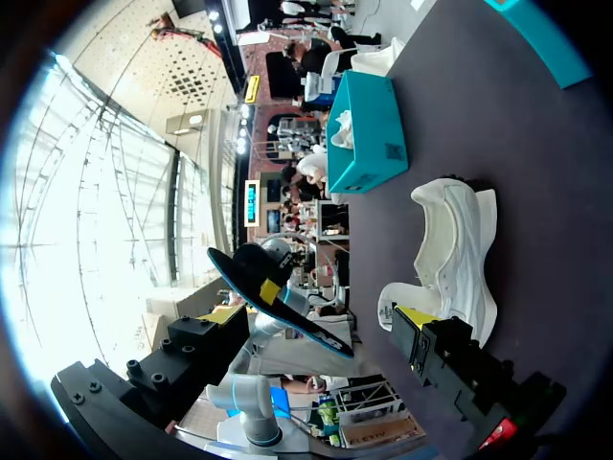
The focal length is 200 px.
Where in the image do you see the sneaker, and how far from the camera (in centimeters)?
(459, 253), 19.5 centimeters

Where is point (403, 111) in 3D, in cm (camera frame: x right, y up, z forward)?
(21.4, 32.0, 41.6)

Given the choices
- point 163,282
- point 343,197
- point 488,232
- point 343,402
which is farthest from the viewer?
point 163,282

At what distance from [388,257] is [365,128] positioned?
36.9 cm

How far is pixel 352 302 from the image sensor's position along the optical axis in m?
0.970

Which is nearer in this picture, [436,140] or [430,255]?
[430,255]

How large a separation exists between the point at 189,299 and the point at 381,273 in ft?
20.093

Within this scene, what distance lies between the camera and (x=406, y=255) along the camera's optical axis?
47.6cm

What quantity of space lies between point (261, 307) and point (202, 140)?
291.25 inches

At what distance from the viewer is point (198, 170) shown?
590.4 cm

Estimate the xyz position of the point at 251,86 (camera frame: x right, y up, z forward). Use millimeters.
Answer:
(-2091, 4510, 4609)

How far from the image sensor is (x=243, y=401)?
0.370 meters

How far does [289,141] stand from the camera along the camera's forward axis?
4.674 metres

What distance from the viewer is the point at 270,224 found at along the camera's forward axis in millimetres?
7455

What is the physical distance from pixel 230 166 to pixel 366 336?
25.405ft

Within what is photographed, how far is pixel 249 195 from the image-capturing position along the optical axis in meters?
7.299

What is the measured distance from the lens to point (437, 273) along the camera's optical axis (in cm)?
19.6

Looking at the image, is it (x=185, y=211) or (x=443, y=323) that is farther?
(x=185, y=211)
